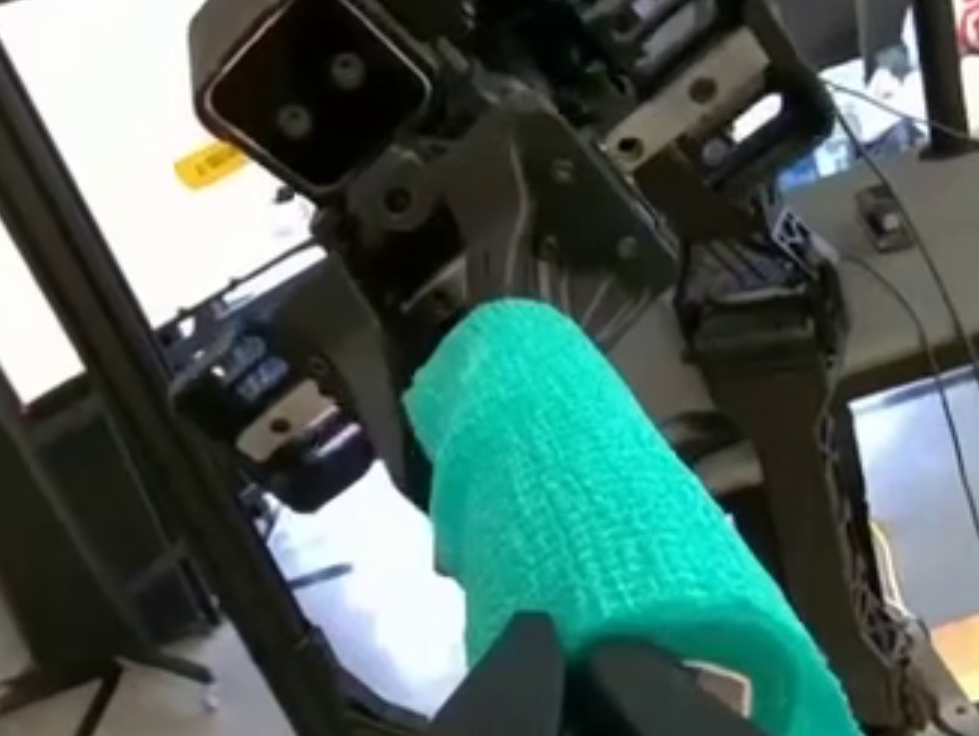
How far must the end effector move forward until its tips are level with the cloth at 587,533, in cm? 0.6
